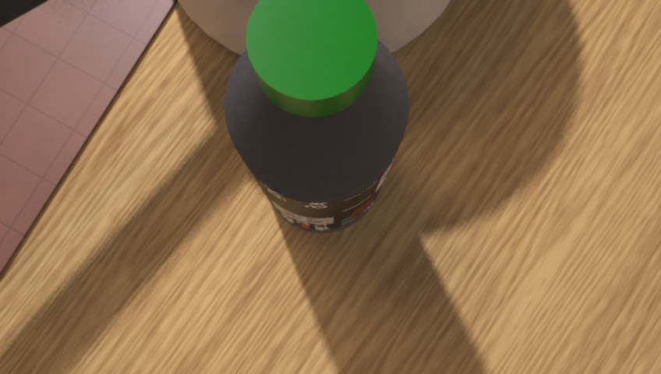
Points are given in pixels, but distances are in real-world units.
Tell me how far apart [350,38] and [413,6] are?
130mm

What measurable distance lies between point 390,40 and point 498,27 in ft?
0.207

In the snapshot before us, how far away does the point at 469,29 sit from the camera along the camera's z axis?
1.007 feet

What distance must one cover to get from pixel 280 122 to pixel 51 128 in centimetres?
18.4

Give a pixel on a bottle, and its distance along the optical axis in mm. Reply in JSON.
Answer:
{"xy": [318, 130], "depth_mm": 157}

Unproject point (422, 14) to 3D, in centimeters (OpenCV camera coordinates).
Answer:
(4.1, -7.8, 27.5)

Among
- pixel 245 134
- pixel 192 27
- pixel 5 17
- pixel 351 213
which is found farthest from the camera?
pixel 192 27

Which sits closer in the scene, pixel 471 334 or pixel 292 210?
pixel 292 210

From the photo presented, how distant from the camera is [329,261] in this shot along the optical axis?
11.27 inches

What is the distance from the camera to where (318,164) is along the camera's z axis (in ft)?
0.554

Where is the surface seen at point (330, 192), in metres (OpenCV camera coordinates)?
(0.000, 0.002, 0.180)

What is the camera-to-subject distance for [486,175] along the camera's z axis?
0.294m

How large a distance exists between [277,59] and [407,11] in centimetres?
13.7

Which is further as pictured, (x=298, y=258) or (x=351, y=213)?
(x=298, y=258)

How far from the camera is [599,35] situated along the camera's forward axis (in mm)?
306

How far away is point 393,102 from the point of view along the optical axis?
0.173 meters

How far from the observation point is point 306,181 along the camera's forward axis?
17.5 centimetres

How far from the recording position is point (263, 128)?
165mm
